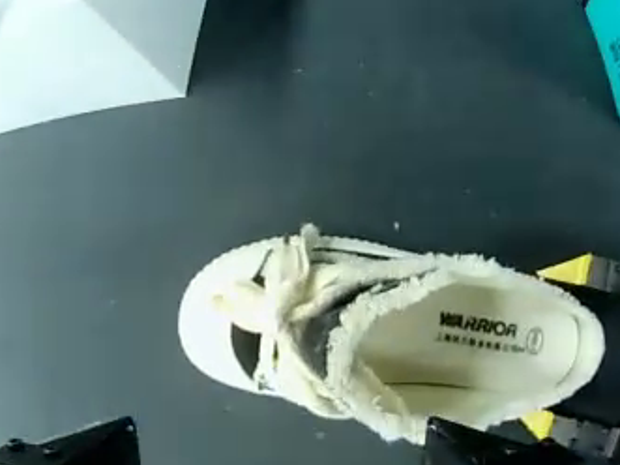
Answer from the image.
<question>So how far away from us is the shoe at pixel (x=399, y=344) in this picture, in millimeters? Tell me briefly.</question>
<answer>Maybe 225 mm.</answer>
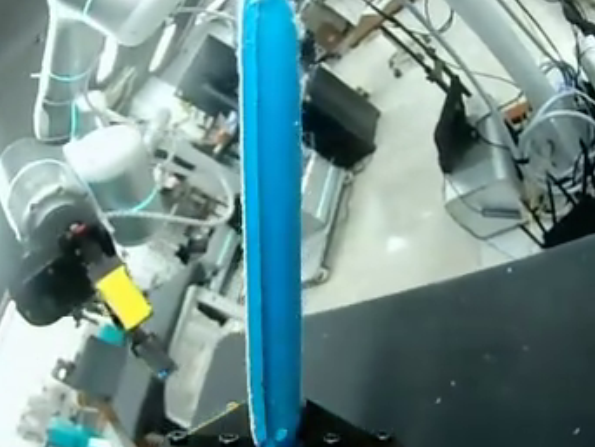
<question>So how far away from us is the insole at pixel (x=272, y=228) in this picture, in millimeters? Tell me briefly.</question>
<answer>Maybe 72 mm.</answer>
